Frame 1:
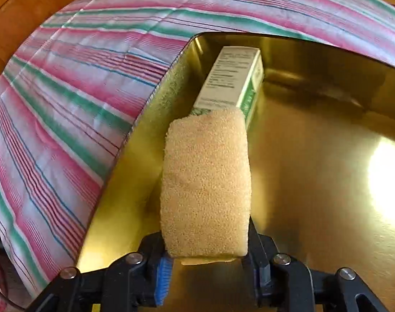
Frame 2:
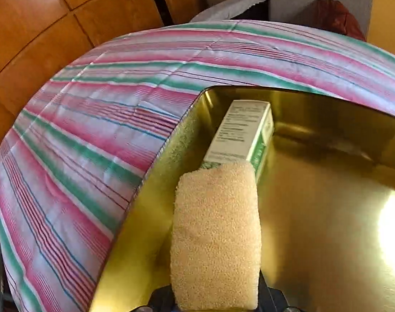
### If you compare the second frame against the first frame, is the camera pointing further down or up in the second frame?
up

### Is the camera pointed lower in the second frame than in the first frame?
no

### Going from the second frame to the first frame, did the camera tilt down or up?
down

